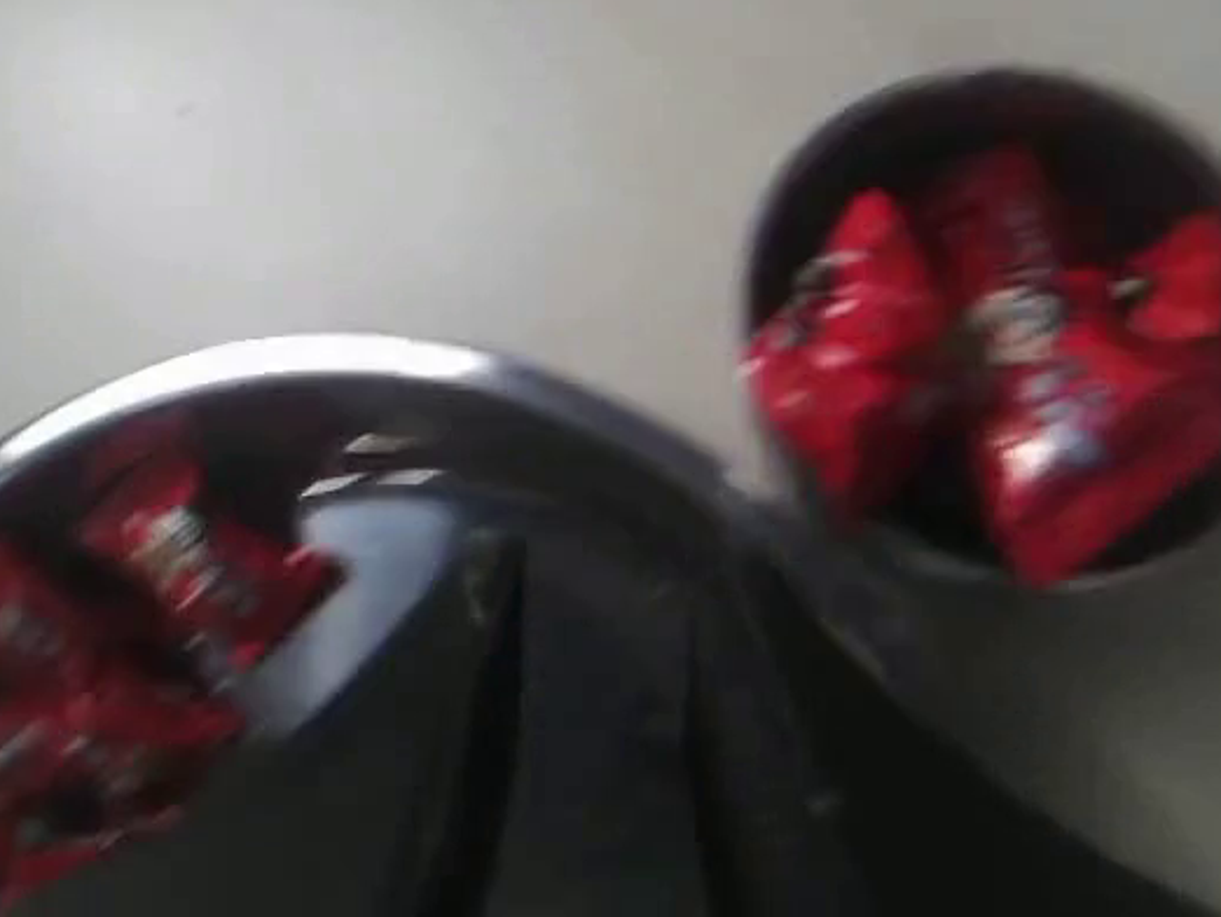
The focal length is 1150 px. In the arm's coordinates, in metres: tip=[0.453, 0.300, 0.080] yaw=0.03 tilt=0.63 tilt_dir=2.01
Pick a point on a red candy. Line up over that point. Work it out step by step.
Red candy: at (232, 588)
Going straight down, the gripper lands at: (750, 591)
Gap right in the image ≈ -0.097 m
Gap up in the image ≈ -0.001 m
Image right, in the arm's axes = (cos(yaw), sin(yaw)) = (cos(0.03), sin(0.03)) = (1.000, 0.030)
Image up, in the arm's axes = (-sin(yaw), cos(yaw)) = (-0.030, 1.000)
Move = gap right * image right + gap up * image up = -0.097 * (1.000, 0.030) + (-0.001) * (-0.030, 1.000) = (-0.097, -0.004) m
Target = tip + move = (0.453, 0.300) + (-0.097, -0.004) = (0.356, 0.296) m
Distance to move = sqrt((-0.097)^2 + (-0.004)^2) = 0.097 m
Lined up before moving (within 0.02 m)? 0.097 >= 0.02, so no
